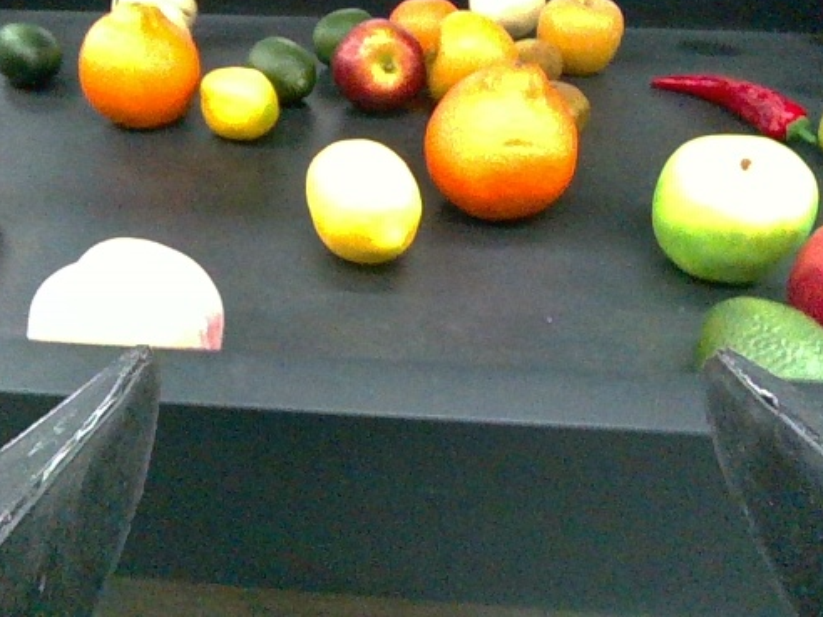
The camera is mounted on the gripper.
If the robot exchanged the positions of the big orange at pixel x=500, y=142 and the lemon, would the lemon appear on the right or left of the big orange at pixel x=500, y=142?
right
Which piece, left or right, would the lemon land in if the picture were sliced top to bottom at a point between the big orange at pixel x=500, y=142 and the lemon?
left
